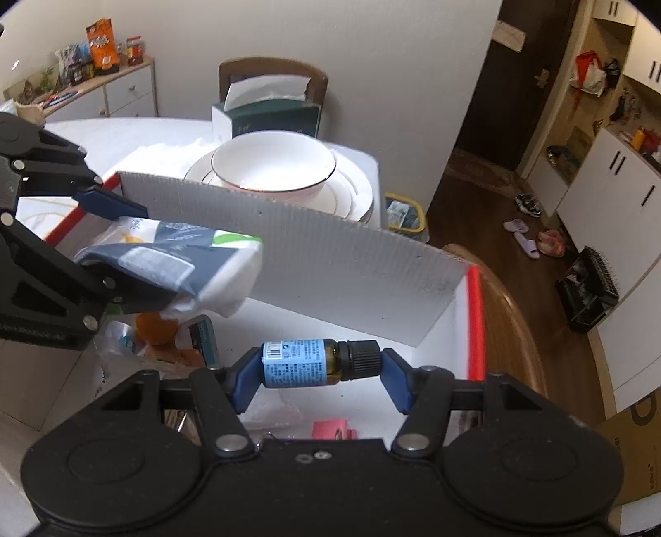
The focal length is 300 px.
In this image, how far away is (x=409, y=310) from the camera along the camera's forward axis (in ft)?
0.736

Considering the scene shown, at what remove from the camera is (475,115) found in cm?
214.6

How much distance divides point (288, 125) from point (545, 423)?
46.2 cm

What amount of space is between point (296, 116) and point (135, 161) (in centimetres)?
26.4

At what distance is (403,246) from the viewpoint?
0.614ft

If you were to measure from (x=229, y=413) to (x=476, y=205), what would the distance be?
7.274 feet

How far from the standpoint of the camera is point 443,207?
1824 mm

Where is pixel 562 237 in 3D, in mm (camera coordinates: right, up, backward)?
(1778, 334, -1761)

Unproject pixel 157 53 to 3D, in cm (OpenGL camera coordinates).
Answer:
(-71.2, 98.3, -90.1)

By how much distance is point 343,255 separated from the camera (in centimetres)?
20.6

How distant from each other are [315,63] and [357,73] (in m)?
0.159

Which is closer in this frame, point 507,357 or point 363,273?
point 363,273

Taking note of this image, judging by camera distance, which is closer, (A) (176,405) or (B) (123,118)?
(A) (176,405)

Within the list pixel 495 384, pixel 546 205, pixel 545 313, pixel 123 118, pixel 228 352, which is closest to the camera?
pixel 495 384

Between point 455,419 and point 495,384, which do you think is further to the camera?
point 455,419

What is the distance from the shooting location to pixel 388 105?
98.8 cm

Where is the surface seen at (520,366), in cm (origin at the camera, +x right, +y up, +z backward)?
(17.9, -7.6, -23.1)

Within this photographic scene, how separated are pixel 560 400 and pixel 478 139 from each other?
7.384 feet

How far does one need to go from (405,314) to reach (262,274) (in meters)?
0.115

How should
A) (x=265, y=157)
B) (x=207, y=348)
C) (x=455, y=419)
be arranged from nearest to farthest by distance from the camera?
(x=455, y=419)
(x=207, y=348)
(x=265, y=157)

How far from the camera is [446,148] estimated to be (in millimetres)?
1060

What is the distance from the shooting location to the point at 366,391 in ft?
0.754

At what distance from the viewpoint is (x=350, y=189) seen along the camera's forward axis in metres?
0.328
